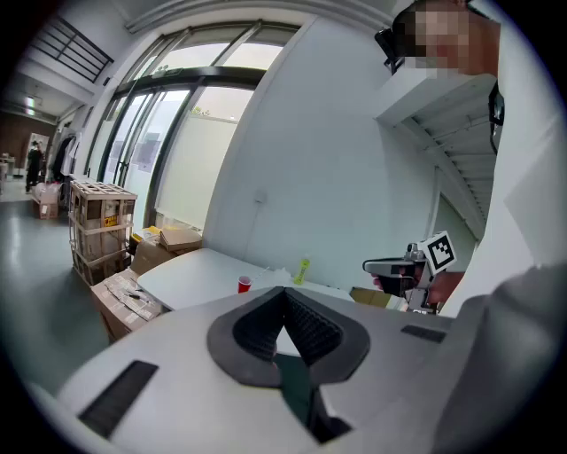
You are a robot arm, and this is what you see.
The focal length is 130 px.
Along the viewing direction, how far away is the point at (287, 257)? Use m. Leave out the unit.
1.064
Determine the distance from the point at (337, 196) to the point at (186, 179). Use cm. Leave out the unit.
152.8
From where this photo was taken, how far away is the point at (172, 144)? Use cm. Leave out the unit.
114.8
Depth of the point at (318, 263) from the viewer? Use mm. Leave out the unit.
1094
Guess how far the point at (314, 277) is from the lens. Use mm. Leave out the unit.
1104
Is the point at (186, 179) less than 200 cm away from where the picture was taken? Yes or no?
yes
